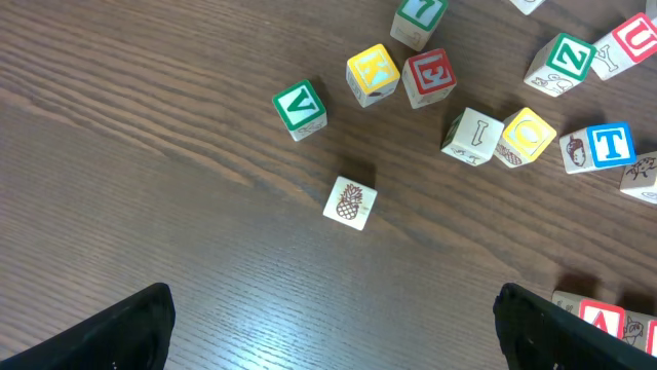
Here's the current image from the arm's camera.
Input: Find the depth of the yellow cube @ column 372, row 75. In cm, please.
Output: 24.2 cm
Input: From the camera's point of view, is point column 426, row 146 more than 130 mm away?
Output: yes
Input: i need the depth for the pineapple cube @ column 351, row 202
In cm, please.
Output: 23.2 cm
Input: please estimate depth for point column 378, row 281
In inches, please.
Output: 10.1 in
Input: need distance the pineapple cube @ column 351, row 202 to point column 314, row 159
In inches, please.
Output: 2.2 in
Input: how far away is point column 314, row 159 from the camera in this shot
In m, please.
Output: 0.267 m
